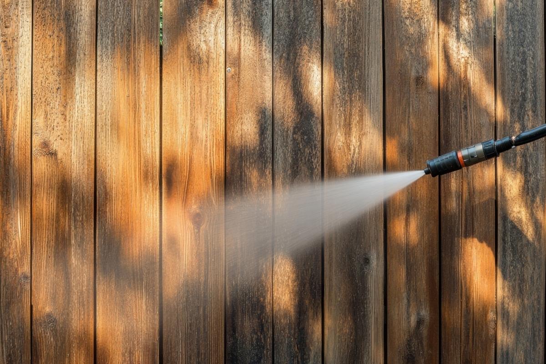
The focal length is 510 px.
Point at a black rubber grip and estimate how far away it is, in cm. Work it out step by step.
Position in the image: (444, 164)
Opposite edges: (428, 169), (458, 159)
Size in pixels = √((458 - 428)² + (169 - 159)²) = 32 px
Real size ≈ 6.0 cm
Depth = focal length · real size / size in pixels = 510 · 6.0 / 32 = 95.6 cm
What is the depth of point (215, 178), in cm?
109.9
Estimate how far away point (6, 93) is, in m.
1.08
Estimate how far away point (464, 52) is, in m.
1.14
